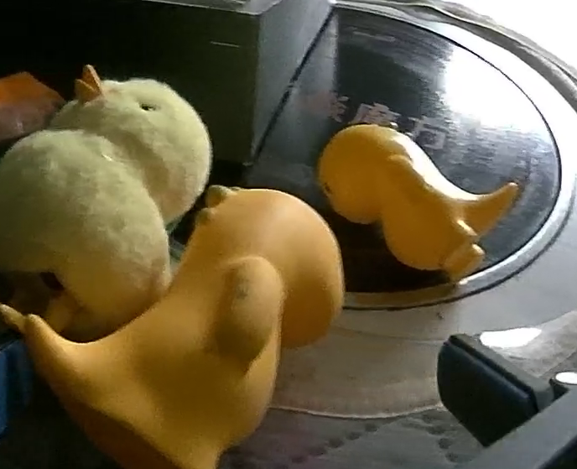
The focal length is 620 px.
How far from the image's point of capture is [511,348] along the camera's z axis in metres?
0.203

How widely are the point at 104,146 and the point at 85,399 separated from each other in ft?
0.220

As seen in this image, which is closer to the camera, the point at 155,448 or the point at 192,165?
the point at 155,448

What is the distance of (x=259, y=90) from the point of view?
232 millimetres

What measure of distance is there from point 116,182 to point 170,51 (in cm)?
8.9

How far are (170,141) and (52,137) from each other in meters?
0.033

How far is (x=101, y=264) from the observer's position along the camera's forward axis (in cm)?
15.1

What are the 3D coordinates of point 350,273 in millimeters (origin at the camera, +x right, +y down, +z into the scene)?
(23, 14, 225)

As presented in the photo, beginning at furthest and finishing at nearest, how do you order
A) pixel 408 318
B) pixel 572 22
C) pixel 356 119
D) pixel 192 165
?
pixel 572 22
pixel 356 119
pixel 408 318
pixel 192 165

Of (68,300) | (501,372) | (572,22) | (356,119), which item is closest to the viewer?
(501,372)

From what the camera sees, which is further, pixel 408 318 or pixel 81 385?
pixel 408 318

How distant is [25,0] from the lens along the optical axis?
0.220 metres

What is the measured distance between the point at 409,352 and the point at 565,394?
0.367 feet

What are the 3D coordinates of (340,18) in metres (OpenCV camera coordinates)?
(0.033, -0.132, 0.369)

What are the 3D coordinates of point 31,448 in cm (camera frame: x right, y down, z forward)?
(-7.1, 6.2, 16.0)

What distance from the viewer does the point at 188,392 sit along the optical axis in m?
0.134

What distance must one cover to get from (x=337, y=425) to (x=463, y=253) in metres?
0.072

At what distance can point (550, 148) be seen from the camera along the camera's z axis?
0.962 feet

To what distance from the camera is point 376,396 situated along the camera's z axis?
187 millimetres

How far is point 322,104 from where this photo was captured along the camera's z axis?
0.300 metres

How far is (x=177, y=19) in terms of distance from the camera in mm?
213

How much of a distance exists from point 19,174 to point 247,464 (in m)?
0.100

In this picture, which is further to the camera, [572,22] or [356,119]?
[572,22]
